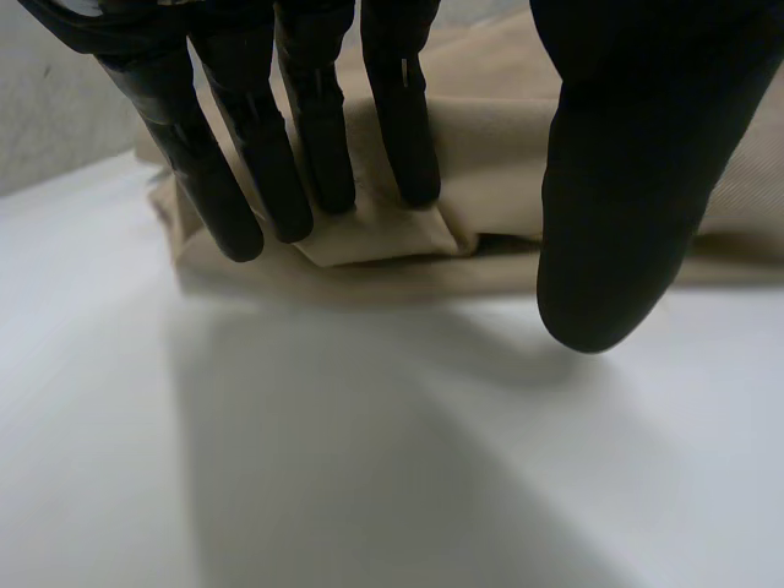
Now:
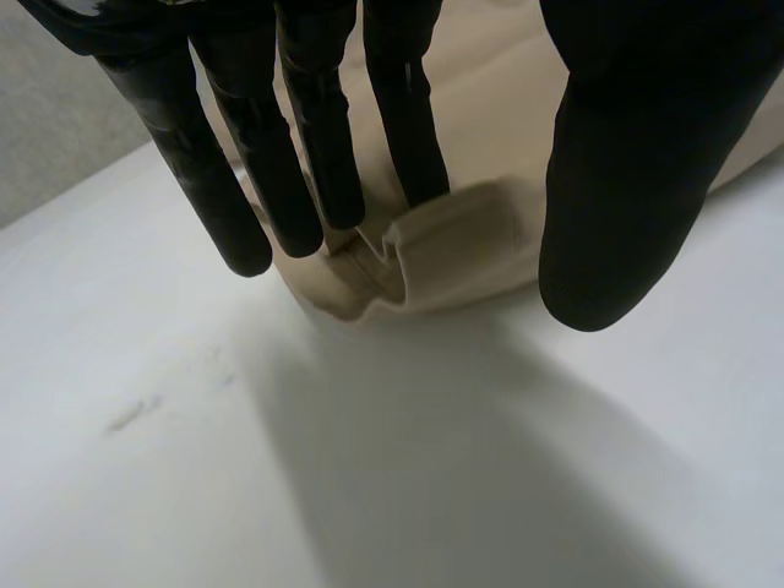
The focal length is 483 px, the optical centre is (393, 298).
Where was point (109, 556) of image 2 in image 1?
out of view
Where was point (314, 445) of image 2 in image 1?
out of view
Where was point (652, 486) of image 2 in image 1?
out of view
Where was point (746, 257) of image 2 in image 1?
out of view
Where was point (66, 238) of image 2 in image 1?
out of view
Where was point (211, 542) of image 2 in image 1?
out of view
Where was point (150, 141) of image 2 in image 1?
[72, 171]
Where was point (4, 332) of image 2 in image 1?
out of view
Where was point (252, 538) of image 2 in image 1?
out of view
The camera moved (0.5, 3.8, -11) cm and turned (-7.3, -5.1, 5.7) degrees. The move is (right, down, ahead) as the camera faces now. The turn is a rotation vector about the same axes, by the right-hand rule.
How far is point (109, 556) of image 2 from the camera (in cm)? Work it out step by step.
In image 1: out of view, so can't triangulate
Depth: about 16.2 cm
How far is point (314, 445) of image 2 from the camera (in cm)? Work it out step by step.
In image 1: out of view, so can't triangulate
Depth: about 16.5 cm
